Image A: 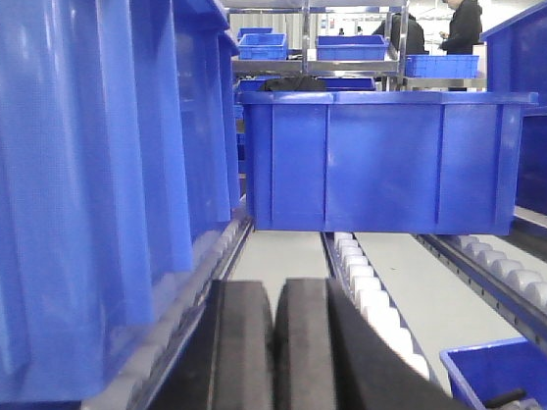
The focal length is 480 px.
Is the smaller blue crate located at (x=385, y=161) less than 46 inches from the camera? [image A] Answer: yes
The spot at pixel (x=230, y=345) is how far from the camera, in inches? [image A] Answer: It's 3.4 inches away.
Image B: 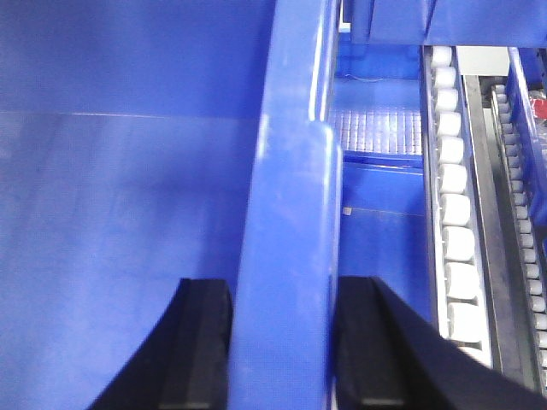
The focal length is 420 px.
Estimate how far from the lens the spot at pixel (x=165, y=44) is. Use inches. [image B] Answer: 9.9 inches.
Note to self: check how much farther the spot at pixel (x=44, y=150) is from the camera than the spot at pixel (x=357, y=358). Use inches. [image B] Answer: Just about 9.1 inches.
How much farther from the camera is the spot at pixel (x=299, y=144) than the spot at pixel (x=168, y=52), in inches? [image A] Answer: Close to 12.7 inches.
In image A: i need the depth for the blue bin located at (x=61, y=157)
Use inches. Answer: 7.1 inches, roughly.
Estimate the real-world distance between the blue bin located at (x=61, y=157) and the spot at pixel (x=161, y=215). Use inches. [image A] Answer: It comes to 4.2 inches.
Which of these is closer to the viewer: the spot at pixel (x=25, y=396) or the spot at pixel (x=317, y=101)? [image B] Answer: The spot at pixel (x=317, y=101) is closest.
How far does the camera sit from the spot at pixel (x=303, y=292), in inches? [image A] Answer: Estimated at 3.9 inches.
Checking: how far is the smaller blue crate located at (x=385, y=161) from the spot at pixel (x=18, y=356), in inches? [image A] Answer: About 18.6 inches, straight-line.
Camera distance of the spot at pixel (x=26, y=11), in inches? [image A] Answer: 6.7 inches, roughly.
